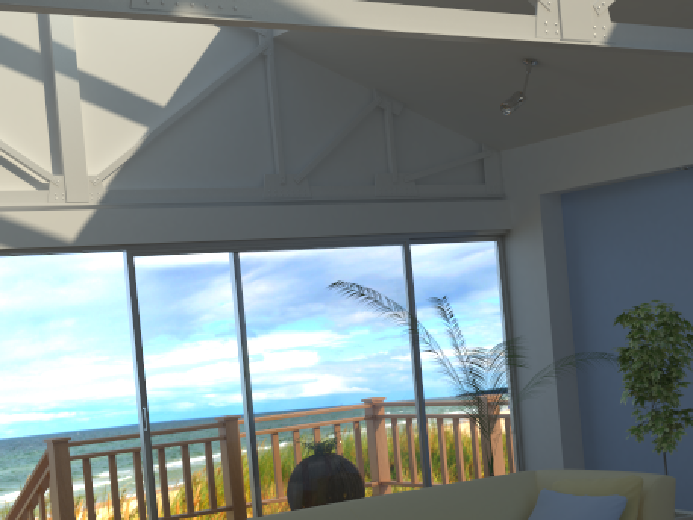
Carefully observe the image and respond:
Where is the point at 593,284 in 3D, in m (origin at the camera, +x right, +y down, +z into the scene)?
(1.67, 0.17, 9.05)

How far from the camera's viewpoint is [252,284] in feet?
27.0

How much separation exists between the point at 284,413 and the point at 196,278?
1.01 metres

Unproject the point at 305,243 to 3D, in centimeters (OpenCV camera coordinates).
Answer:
(-26, -10, 846)

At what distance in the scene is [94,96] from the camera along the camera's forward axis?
7.80 meters

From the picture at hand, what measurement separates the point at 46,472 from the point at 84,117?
122 inches

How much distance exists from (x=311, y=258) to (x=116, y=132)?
1.48 metres

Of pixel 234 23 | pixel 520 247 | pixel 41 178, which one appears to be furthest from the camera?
pixel 520 247

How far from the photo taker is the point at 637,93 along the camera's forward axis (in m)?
8.08

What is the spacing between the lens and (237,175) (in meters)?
8.29

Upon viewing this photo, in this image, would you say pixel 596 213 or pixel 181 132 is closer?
pixel 181 132

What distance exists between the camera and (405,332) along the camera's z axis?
29.1 ft

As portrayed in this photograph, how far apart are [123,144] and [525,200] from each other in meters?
2.90

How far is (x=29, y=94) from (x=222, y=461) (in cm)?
239

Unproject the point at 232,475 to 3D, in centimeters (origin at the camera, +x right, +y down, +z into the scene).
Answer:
(-68, 129, 802)

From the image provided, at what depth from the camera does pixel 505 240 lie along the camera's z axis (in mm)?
9456

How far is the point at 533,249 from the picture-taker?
363 inches

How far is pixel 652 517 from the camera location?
18.5ft

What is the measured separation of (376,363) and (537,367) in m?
1.24

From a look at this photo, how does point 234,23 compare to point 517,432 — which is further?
point 517,432

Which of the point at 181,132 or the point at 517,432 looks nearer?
the point at 181,132

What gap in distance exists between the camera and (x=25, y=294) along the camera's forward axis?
14.0m

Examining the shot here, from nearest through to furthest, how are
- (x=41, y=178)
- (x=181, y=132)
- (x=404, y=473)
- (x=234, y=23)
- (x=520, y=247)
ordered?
(x=234, y=23) < (x=41, y=178) < (x=181, y=132) < (x=404, y=473) < (x=520, y=247)
